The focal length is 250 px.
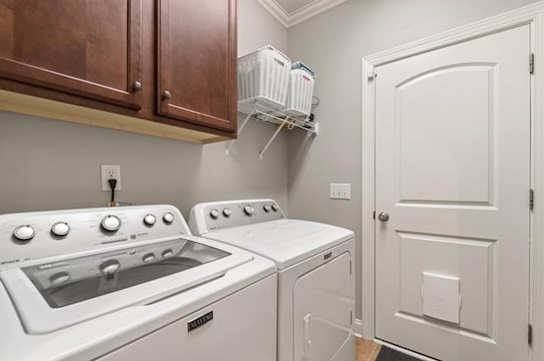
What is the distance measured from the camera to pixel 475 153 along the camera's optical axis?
1.65 metres

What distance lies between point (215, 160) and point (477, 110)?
5.78 ft

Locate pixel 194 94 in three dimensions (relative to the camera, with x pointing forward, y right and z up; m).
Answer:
(1.23, -0.38, 0.42)

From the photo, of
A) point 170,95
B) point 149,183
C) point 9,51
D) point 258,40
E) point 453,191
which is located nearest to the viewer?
point 9,51

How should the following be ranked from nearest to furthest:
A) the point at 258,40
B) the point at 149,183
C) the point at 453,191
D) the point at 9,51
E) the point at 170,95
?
1. the point at 9,51
2. the point at 170,95
3. the point at 149,183
4. the point at 453,191
5. the point at 258,40

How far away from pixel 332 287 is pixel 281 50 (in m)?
2.17

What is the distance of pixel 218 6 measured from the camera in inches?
52.6

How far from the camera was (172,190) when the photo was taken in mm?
1538

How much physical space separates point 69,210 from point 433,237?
211cm

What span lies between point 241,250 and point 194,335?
0.42 meters

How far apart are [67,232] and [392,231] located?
1964 mm

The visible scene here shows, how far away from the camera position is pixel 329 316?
4.07 ft

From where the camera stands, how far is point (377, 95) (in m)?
2.00

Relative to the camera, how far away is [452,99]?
173 centimetres

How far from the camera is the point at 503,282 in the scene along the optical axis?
157 centimetres

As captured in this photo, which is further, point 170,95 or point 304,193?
point 304,193

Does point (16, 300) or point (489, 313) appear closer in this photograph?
point (16, 300)

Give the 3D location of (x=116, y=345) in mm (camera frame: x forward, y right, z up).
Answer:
(505, -321, -343)

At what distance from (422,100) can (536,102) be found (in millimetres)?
577

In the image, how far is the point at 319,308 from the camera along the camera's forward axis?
1164mm

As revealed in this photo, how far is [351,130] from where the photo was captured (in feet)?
6.96

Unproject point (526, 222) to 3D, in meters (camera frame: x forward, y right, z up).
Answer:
(1.51, 1.50, -0.25)
